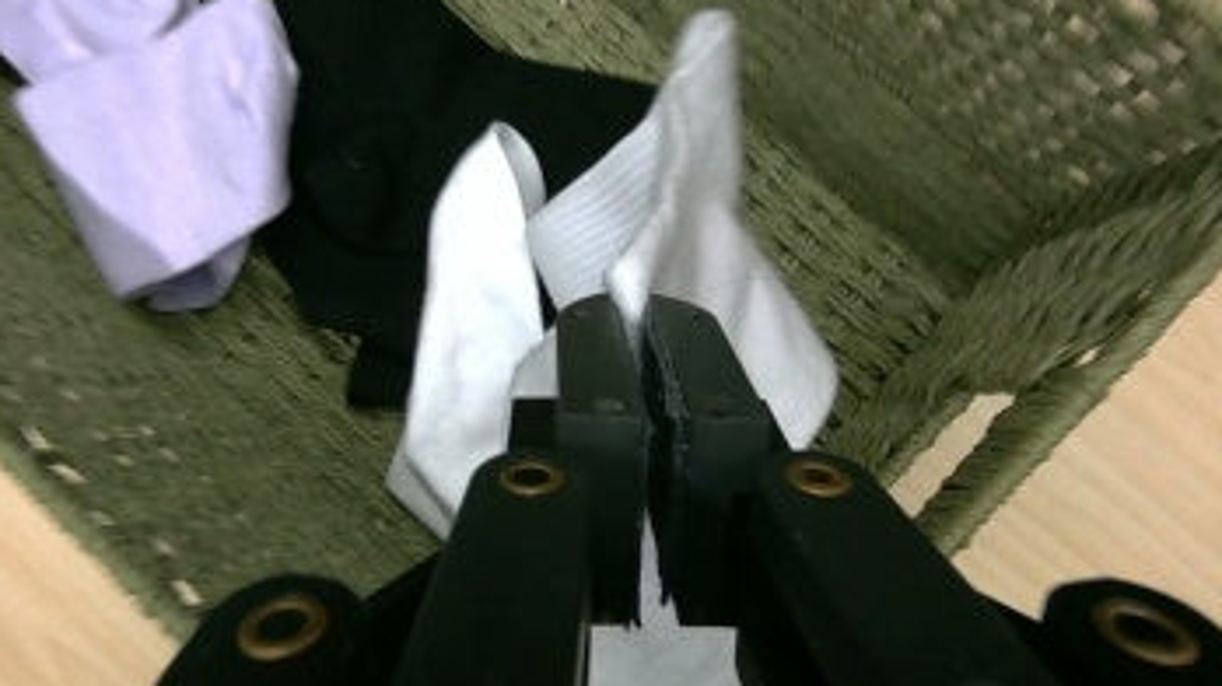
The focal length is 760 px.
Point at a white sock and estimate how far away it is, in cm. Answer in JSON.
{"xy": [159, 124], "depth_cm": 25.6}
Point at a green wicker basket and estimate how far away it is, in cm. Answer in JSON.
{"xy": [1024, 113], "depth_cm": 23.6}
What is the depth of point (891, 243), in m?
0.277
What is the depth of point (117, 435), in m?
0.200
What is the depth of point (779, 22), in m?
0.285
